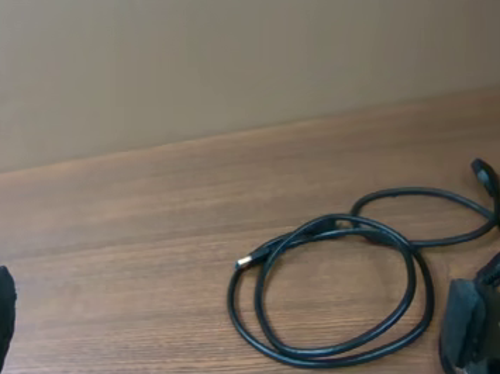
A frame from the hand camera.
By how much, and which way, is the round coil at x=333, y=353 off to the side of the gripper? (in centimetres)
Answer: Right 6.1cm.
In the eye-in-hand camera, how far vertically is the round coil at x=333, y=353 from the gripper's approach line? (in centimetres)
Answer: Down 17.8cm.
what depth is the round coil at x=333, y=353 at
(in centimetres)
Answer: 29.0cm.
